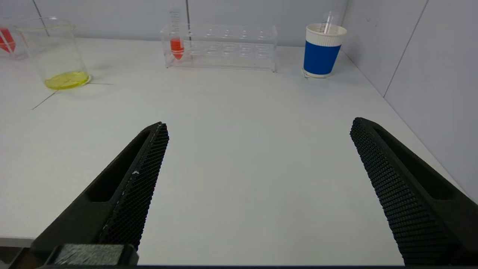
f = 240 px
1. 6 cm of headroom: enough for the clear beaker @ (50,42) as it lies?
nope
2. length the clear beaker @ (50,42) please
The physical length of the clear beaker @ (50,42) comes to roughly 13.8 cm.
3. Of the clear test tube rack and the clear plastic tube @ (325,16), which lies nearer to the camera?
In the depth comparison of the clear test tube rack and the clear plastic tube @ (325,16), the closer one is the clear test tube rack.
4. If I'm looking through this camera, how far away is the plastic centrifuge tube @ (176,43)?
From the lens, the plastic centrifuge tube @ (176,43) is about 50.2 cm away.
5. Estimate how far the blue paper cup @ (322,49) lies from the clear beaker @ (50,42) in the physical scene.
The distance from the clear beaker @ (50,42) to the blue paper cup @ (322,49) is 46.8 cm.
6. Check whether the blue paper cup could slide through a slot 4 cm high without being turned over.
nope
